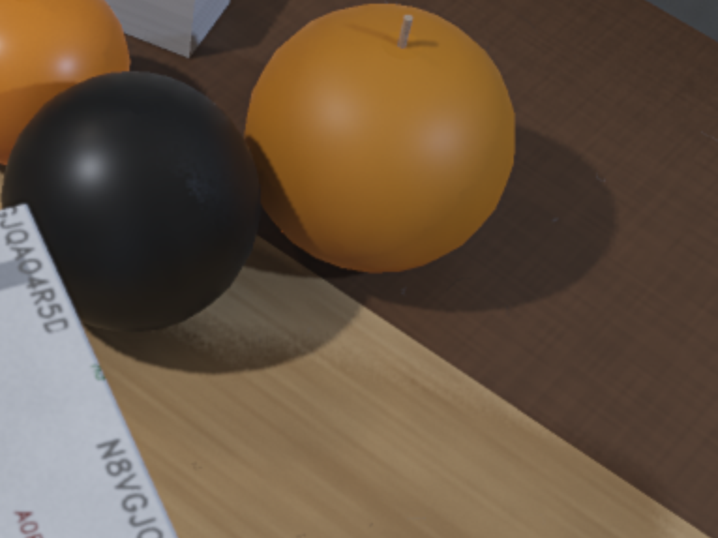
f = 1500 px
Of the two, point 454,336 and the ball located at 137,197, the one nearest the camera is the ball located at 137,197.
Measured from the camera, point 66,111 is 40.4 centimeters away.
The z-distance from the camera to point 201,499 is 41.3 centimeters.
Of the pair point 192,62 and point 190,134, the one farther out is point 192,62.
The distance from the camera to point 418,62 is 43.0 centimeters.
